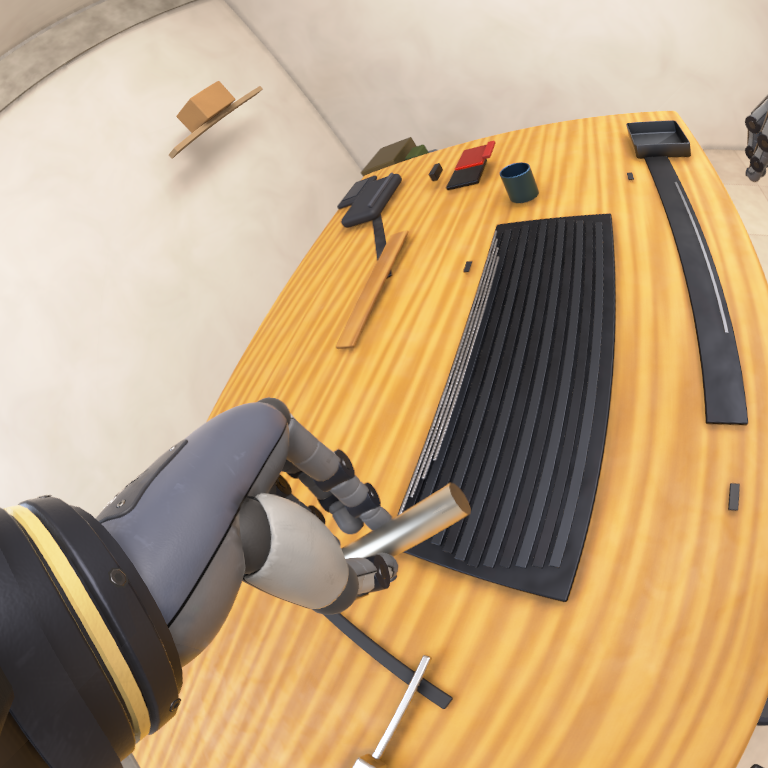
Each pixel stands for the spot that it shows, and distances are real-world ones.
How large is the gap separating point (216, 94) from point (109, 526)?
6.551ft

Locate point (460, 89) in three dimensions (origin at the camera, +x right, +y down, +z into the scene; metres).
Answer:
(0.481, -1.853, 1.747)

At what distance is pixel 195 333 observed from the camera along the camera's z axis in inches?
68.42

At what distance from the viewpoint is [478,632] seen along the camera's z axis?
1.014 ft

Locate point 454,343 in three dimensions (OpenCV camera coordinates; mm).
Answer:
(106, -61, 543)

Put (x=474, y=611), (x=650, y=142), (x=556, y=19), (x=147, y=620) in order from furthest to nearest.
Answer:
(x=556, y=19), (x=650, y=142), (x=474, y=611), (x=147, y=620)

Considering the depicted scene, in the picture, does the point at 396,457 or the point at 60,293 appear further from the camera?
the point at 60,293

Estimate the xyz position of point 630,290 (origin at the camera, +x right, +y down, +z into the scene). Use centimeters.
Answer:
(34.4, -13.0, 41.9)

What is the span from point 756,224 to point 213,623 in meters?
2.113

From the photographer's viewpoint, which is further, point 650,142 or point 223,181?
point 223,181

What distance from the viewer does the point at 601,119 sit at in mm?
679

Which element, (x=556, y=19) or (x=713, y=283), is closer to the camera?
(x=713, y=283)

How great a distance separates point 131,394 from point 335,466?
177.9 centimetres

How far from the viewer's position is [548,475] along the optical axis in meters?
0.348

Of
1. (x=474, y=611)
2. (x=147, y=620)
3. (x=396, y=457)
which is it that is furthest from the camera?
(x=396, y=457)

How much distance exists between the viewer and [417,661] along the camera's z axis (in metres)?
0.319

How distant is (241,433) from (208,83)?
8.303 feet

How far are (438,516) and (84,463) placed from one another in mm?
1835

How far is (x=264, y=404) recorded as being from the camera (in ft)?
0.433

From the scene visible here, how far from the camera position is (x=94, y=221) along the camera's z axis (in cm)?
122.4

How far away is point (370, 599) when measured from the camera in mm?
390

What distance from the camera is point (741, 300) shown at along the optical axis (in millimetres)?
309

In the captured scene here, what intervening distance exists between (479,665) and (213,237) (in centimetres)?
210.5
